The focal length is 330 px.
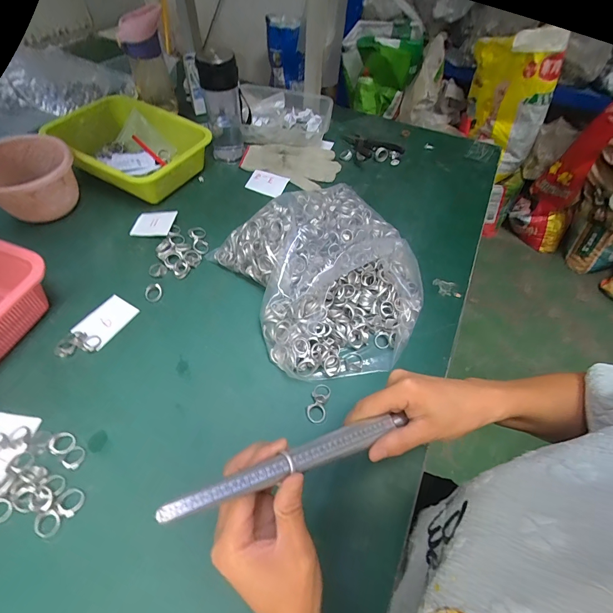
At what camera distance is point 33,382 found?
16.47 inches

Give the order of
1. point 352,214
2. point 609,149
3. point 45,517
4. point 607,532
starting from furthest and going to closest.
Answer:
point 609,149 → point 352,214 → point 45,517 → point 607,532

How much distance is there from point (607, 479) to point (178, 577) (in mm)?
372

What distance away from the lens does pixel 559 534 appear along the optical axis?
7.28 inches

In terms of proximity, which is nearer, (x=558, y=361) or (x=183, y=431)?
(x=183, y=431)

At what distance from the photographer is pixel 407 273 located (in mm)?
500

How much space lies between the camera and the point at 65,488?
1.148 ft

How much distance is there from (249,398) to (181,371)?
9.5 cm

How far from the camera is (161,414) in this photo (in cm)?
40.4

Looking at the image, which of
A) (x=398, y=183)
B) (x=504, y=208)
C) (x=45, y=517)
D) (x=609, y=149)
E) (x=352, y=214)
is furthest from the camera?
(x=504, y=208)

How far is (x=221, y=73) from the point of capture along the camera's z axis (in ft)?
1.993

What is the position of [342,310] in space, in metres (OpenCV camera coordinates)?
(0.052, 0.006, 0.480)

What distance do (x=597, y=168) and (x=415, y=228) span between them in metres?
1.298

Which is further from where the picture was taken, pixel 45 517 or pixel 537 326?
pixel 537 326

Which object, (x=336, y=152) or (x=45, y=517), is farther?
(x=336, y=152)

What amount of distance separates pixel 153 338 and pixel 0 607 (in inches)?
11.23

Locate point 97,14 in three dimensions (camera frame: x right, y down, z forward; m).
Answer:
(-1.248, -1.743, 1.994)

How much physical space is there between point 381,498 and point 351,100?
197.3 cm

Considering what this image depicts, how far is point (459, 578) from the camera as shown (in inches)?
8.02

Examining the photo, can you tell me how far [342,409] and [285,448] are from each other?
0.193 metres

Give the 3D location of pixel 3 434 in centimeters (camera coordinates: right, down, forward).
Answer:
(-34.5, 14.5, 37.9)

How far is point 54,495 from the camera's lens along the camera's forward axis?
0.343 metres

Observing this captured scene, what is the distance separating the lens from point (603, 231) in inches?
59.09
